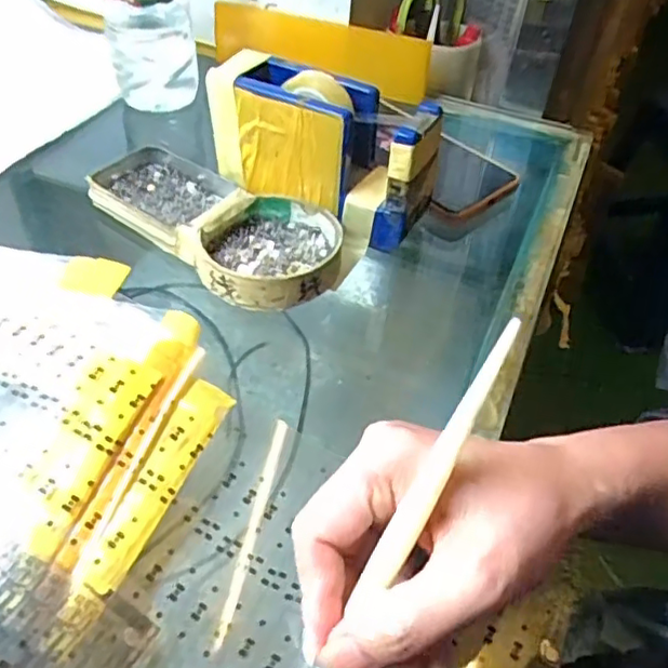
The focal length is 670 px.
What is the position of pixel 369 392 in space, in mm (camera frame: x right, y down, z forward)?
(30, 50, 573)

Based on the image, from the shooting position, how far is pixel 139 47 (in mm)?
501

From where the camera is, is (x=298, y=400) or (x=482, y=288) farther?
(x=482, y=288)

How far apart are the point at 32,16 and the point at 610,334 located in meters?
1.591

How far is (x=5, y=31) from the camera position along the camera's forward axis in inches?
24.70

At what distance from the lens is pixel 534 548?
0.220 meters

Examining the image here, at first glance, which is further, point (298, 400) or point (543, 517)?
point (298, 400)

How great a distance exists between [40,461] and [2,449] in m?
0.015

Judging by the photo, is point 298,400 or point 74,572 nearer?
point 74,572

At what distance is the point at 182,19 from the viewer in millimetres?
507

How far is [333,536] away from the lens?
226 millimetres

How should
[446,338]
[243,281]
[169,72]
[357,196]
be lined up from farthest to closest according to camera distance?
[446,338]
[169,72]
[357,196]
[243,281]

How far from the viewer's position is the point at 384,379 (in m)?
0.572

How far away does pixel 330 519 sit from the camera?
0.743ft

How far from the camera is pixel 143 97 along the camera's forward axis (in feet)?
1.742

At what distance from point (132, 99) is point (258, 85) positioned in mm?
189

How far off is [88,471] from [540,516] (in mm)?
167

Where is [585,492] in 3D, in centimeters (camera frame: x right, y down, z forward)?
(9.1, 5.7, 24.2)

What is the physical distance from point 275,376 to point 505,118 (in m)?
0.288

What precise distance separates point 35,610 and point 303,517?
3.71 inches

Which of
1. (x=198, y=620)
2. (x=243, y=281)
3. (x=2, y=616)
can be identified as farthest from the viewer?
(x=243, y=281)

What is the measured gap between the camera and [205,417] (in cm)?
29.5

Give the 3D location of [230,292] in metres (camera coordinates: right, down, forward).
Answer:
(-0.057, -0.023, 0.367)
